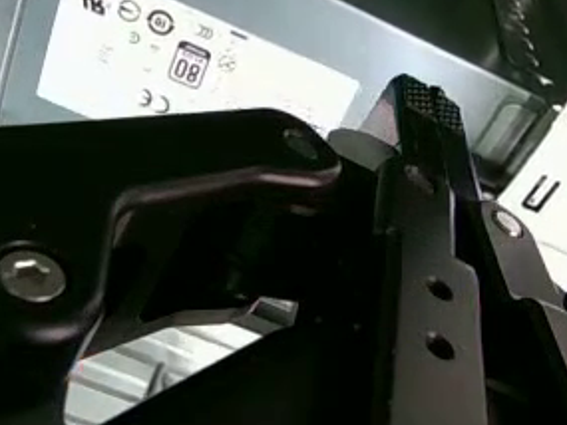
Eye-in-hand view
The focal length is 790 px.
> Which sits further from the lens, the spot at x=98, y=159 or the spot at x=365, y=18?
The spot at x=365, y=18.
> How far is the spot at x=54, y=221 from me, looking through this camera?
0.08 metres.
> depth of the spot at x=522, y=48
0.22 metres.
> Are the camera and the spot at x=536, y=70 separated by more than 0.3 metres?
No.
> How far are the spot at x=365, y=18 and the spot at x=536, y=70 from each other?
0.05 metres.
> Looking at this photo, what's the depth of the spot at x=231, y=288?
0.11 metres.
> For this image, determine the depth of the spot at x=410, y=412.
0.07 metres.
